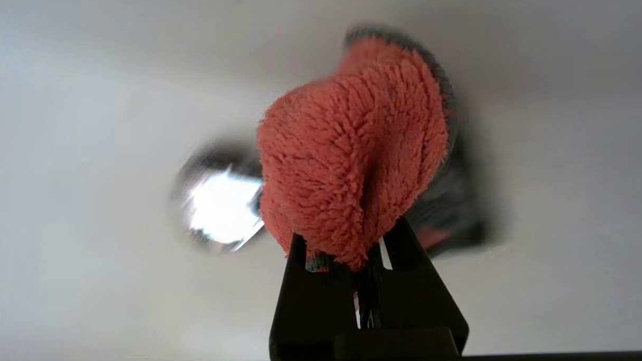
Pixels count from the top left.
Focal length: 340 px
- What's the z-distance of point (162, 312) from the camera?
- 24.5 cm
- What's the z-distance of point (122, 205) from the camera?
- 24.2 cm
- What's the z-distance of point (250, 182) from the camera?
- 22.3 cm
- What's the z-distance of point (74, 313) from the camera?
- 25.0 cm
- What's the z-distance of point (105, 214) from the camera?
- 24.4 cm
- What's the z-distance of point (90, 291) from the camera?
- 24.8 cm
